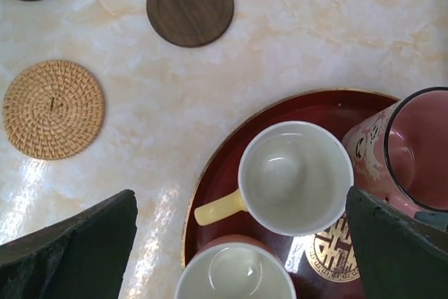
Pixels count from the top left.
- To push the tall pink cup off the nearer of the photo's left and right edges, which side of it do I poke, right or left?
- Left
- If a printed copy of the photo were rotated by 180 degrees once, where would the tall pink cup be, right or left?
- Left
